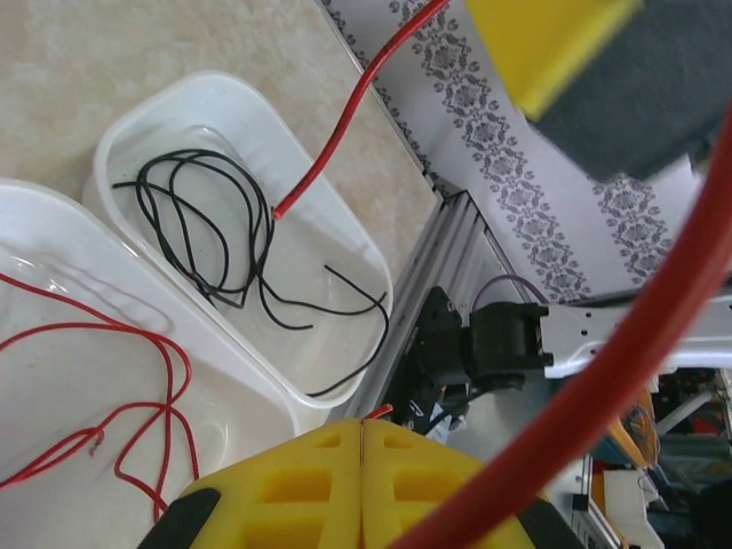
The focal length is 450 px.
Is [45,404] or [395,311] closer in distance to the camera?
[45,404]

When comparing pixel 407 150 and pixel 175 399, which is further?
pixel 407 150

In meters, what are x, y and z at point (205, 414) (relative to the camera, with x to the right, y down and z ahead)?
(-0.108, 0.096, 0.315)

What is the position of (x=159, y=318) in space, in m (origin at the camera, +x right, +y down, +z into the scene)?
(-0.124, 0.025, 0.280)

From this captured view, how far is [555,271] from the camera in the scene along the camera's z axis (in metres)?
0.75

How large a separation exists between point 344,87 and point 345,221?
0.751ft

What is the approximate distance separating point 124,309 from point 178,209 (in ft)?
0.27

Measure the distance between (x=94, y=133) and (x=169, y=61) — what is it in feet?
0.33

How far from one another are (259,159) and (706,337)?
40.0cm

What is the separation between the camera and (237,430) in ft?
1.07

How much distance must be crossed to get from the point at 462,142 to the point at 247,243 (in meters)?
0.42

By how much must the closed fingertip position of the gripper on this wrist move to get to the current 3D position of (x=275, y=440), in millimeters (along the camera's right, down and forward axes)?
(-57, 76, 211)

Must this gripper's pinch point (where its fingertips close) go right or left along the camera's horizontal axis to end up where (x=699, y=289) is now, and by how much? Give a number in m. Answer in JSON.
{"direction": "right", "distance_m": 0.031}

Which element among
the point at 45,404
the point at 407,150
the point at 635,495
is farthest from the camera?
the point at 635,495

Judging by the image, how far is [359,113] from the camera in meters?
0.55

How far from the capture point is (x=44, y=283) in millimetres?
264

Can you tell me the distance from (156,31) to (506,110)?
0.45m

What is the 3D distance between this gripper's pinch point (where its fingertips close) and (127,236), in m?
0.21

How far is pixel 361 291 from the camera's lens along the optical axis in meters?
0.42

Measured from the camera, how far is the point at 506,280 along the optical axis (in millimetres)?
754

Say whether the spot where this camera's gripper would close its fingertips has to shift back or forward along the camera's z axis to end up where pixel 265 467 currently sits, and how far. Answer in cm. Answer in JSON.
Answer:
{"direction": "back", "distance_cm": 2.2}

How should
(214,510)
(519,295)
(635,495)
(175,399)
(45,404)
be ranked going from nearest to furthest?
1. (214,510)
2. (45,404)
3. (175,399)
4. (519,295)
5. (635,495)

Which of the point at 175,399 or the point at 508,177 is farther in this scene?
the point at 508,177

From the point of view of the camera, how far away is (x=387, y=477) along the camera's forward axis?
6.8cm

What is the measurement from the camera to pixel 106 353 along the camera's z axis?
28.0 cm

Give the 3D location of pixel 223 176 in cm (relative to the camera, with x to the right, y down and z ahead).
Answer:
(-11.3, -8.5, 37.5)

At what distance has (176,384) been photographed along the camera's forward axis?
0.30 metres
